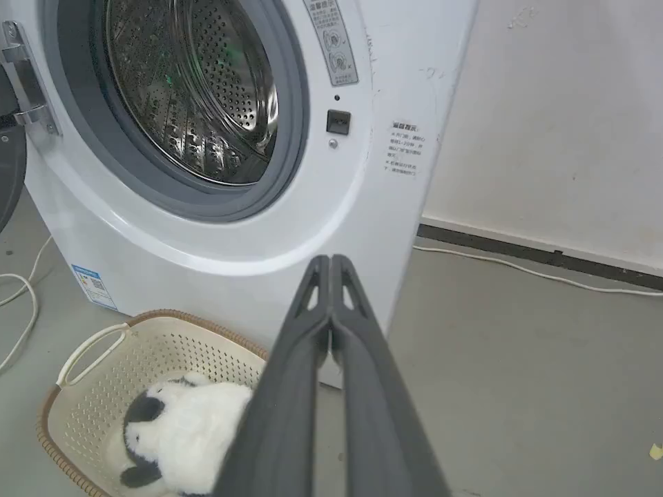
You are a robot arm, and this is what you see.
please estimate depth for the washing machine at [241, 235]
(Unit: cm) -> approx. 45.9 cm
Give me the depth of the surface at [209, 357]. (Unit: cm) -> approx. 56.4 cm
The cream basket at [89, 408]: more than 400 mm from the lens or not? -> yes
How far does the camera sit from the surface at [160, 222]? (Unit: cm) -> approx. 49.5 cm
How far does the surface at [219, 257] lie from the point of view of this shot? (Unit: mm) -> approx. 497 mm
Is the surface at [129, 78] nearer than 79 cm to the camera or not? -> yes
